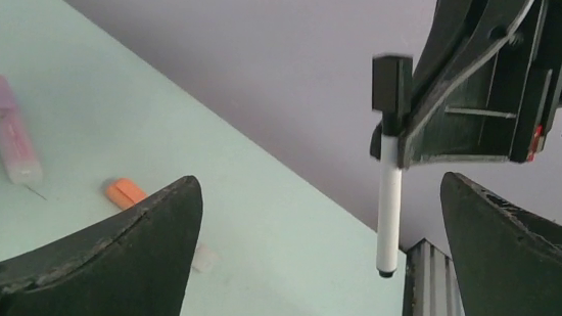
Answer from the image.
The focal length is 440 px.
To pass between the orange highlighter @ (x=122, y=190) and the pink highlighter @ (x=22, y=165) without going around either, which side of the pink highlighter @ (x=22, y=165) should the fingers skim past, right or left?
Right.
Which way does the orange highlighter @ (x=122, y=190) travel if it's shoved outward, away from the photo's middle, left or right?
Left.
If this photo were cut into a left photo and a right photo, which one, right or left, would the pink highlighter @ (x=22, y=165) mostly be missing from?
Right.
